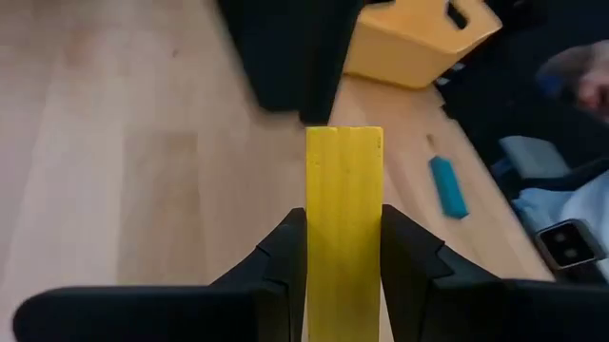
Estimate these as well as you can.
A string stretched from the spot at pixel (11,112) to the long yellow block at (344,218) would measure 222 mm.
The spot at pixel (510,61) and the spot at pixel (15,301) sit about 832 mm from each other.
The spot at pixel (15,301) and the long yellow block at (344,218) differ in depth, and the closer of them is the long yellow block at (344,218).
Between the spot at pixel (309,154) and the spot at pixel (126,219), the distance is 145 mm.
